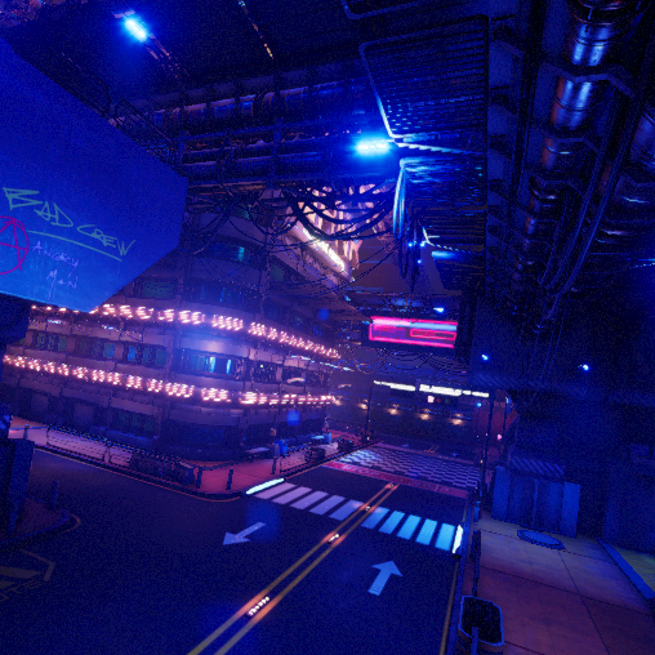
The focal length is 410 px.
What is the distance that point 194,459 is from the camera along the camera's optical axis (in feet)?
83.7

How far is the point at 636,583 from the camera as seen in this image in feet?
52.1

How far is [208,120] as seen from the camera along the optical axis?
19.1 meters

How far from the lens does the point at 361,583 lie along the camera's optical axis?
1305 centimetres

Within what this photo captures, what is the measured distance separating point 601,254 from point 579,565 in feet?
47.0

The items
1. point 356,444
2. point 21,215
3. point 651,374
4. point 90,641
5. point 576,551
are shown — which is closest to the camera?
point 90,641

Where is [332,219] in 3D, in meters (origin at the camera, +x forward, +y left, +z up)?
(17.37, -0.13, 4.34)

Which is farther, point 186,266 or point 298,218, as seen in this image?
point 186,266

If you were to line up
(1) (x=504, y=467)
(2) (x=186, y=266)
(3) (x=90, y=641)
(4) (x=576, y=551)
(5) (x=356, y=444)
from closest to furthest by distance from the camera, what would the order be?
(3) (x=90, y=641) → (4) (x=576, y=551) → (1) (x=504, y=467) → (2) (x=186, y=266) → (5) (x=356, y=444)

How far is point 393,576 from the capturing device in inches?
546

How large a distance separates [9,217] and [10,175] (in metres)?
1.06

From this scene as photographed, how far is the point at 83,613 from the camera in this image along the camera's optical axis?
9328mm

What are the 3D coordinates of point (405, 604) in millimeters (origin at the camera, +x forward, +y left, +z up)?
(12172, -2379, -8542)

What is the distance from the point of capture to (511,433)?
1718 inches

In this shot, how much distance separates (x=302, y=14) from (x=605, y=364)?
21.6 metres

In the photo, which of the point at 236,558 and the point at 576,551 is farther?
the point at 576,551

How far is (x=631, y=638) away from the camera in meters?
11.9

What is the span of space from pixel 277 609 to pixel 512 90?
1340 cm

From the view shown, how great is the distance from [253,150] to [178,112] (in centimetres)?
433

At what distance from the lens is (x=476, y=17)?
722cm

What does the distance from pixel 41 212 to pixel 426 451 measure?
43.4 meters

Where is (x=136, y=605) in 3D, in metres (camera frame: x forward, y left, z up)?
(9.97, 4.98, -7.23)

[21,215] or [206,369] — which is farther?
[206,369]
